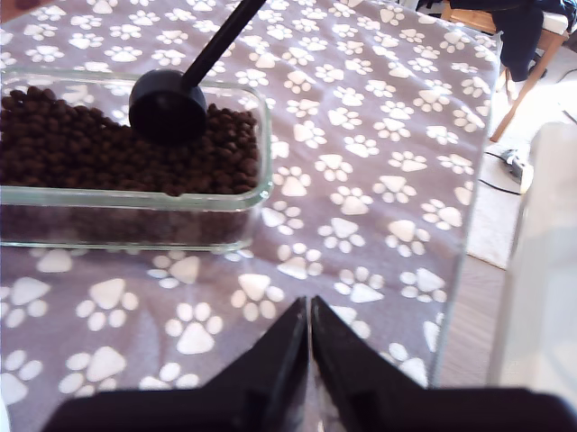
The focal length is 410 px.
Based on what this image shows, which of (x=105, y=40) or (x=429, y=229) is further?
(x=105, y=40)

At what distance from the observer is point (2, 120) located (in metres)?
0.264

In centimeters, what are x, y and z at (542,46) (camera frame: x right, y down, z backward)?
(91.1, -64.4, -150.4)

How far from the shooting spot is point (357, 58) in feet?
1.538

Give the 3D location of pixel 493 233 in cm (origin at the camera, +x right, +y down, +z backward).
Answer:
(64.1, 4.0, -132.0)

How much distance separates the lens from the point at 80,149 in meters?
0.277

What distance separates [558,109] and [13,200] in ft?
7.525

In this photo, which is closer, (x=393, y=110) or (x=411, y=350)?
(x=411, y=350)

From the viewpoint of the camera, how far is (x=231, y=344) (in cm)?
23.7

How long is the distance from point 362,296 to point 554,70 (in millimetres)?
2517

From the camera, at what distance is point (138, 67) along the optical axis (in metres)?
0.404

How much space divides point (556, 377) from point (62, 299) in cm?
30.0

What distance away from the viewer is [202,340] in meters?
0.236

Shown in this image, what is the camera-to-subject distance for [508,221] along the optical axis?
53.74 inches

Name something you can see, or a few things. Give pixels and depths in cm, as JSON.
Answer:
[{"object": "dark cat food", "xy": [82, 149], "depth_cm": 27.7}, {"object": "black spoon", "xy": [166, 107], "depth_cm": 24.6}]

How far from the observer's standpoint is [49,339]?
225 millimetres

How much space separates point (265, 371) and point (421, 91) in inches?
16.46

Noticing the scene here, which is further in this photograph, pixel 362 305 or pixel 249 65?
pixel 249 65
